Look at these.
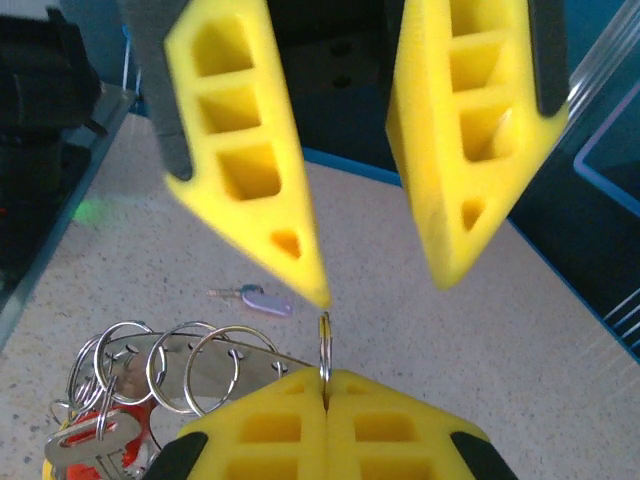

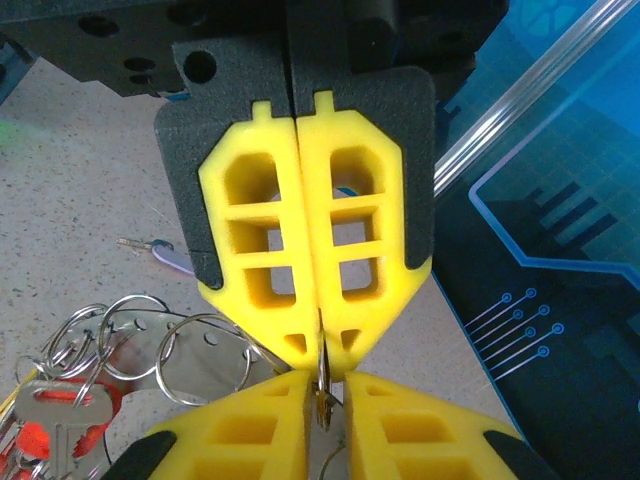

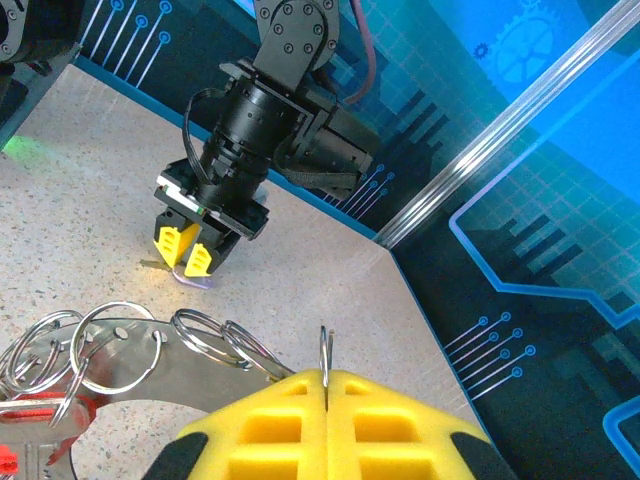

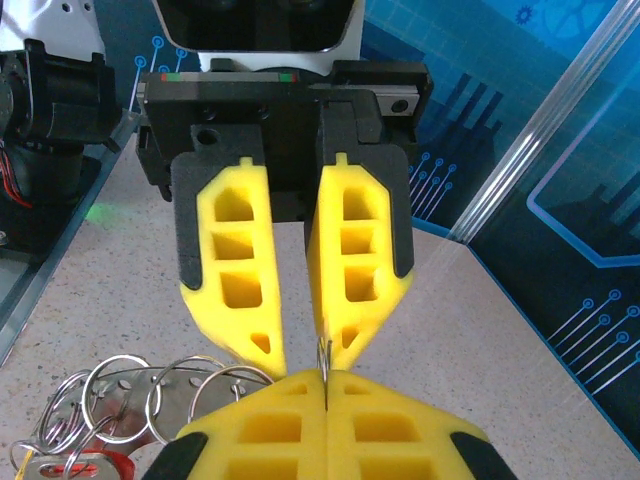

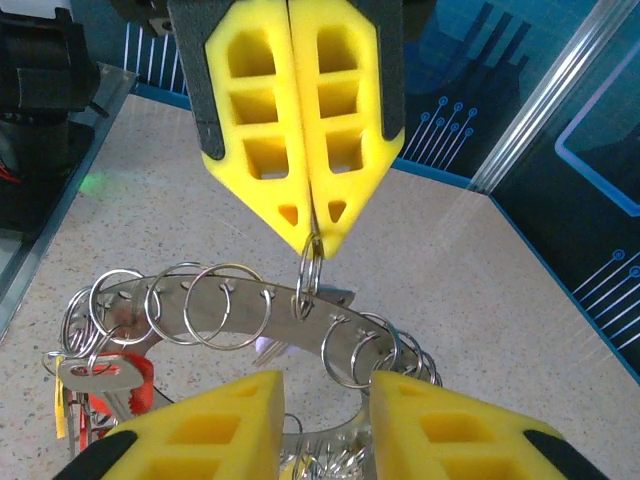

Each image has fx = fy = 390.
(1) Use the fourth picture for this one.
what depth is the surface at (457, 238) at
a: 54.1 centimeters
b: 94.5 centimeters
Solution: b: 94.5 centimeters
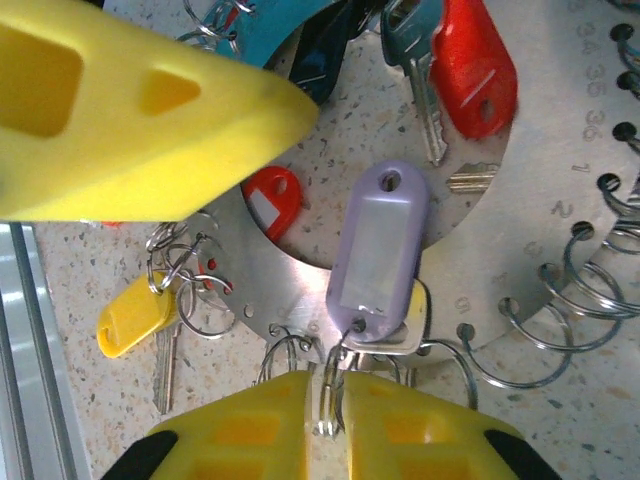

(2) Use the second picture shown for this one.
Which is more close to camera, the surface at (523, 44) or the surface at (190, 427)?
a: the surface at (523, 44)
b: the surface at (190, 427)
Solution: b: the surface at (190, 427)
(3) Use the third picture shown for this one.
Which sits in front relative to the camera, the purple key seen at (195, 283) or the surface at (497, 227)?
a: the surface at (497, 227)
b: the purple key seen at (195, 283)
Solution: b: the purple key seen at (195, 283)
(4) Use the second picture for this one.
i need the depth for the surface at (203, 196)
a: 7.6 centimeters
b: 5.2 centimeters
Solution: a: 7.6 centimeters
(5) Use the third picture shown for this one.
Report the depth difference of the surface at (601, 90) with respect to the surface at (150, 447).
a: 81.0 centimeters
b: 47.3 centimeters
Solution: b: 47.3 centimeters
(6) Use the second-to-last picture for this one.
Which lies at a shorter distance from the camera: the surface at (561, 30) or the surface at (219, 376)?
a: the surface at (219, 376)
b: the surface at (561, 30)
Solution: a: the surface at (219, 376)
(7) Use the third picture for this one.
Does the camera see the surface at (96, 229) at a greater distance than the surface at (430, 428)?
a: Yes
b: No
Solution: a: Yes
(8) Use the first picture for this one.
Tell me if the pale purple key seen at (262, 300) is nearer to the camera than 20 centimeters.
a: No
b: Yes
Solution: a: No
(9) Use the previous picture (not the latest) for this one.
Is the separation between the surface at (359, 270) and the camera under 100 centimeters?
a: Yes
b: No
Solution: a: Yes
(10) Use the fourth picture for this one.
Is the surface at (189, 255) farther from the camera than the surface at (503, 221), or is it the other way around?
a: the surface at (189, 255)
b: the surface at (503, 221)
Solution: b: the surface at (503, 221)
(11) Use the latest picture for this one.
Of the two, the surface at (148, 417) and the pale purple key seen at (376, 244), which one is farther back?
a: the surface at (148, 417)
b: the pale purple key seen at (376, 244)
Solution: a: the surface at (148, 417)
